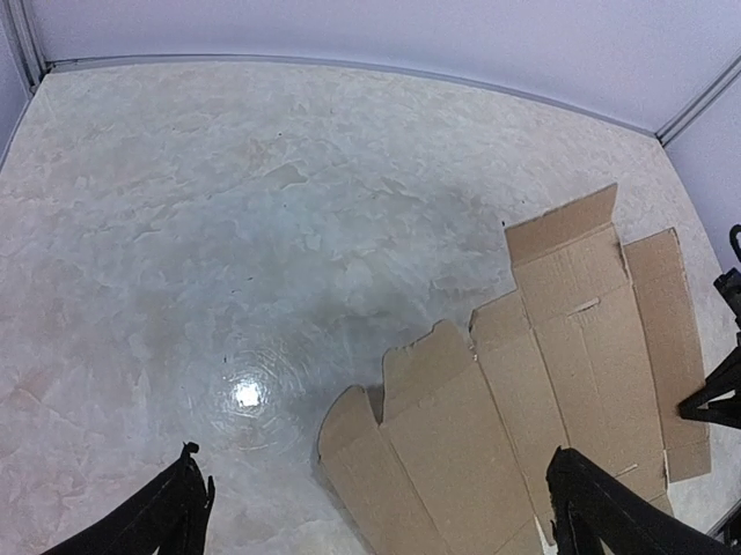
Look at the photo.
Query: find the forward offset of the cardboard near <582, 361> from the fingertips along the tool axis
Result: Approx. 15 centimeters.
Query: Where does the cardboard near <582, 361> sit, left or right, with respect to the gripper?
Result: Pretty sure it's right.
